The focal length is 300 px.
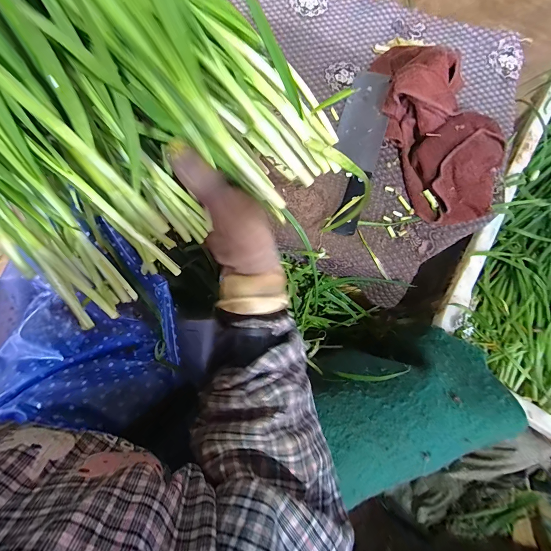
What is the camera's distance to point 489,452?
467mm

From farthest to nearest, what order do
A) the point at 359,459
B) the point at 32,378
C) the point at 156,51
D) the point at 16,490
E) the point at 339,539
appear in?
the point at 32,378, the point at 359,459, the point at 339,539, the point at 16,490, the point at 156,51

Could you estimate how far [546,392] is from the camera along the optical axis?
1.256ft

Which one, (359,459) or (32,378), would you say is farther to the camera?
(32,378)

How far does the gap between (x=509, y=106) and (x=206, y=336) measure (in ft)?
1.87

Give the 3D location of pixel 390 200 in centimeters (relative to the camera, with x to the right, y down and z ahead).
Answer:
(16.5, -10.8, 43.4)

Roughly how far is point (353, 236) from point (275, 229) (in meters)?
0.11

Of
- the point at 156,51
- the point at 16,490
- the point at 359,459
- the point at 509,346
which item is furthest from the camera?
the point at 509,346

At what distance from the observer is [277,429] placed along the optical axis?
0.25 meters

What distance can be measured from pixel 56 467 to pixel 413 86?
1.741ft

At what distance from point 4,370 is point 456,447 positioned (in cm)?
52.3

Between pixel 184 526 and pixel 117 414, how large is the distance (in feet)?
0.51

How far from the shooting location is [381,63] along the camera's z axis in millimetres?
466

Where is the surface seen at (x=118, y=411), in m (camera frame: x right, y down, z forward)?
(-0.163, 0.142, 0.314)

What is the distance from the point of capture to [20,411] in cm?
29.9

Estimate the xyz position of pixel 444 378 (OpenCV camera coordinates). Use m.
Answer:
(0.189, 0.116, 0.338)

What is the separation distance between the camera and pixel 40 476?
201mm

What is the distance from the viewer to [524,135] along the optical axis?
0.48m

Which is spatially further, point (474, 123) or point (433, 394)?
point (474, 123)

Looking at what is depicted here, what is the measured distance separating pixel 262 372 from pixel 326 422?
0.14 meters

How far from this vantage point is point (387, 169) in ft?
1.45

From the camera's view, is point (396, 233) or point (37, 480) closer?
point (37, 480)

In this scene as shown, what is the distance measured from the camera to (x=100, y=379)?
1.112 ft
